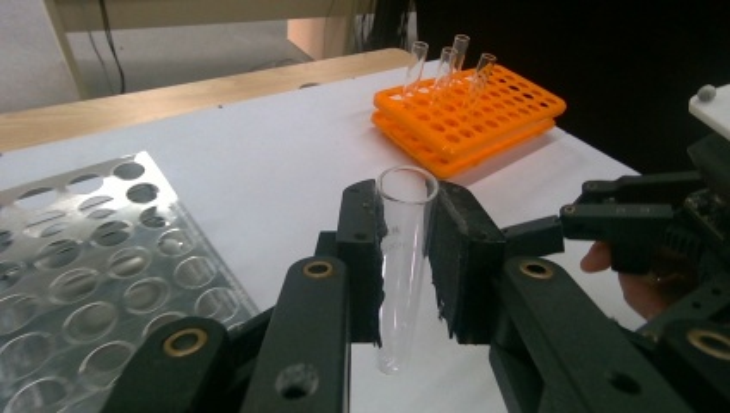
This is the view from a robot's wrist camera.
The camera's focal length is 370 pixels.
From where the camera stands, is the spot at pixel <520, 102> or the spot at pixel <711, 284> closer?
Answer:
the spot at pixel <711, 284>
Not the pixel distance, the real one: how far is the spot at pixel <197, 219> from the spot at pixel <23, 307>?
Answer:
approximately 147 millimeters
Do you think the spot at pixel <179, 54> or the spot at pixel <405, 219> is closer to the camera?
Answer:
the spot at pixel <405, 219>
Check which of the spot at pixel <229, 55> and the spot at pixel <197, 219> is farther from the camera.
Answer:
the spot at pixel <229, 55>
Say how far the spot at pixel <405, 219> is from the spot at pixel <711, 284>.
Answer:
approximately 149 millimeters
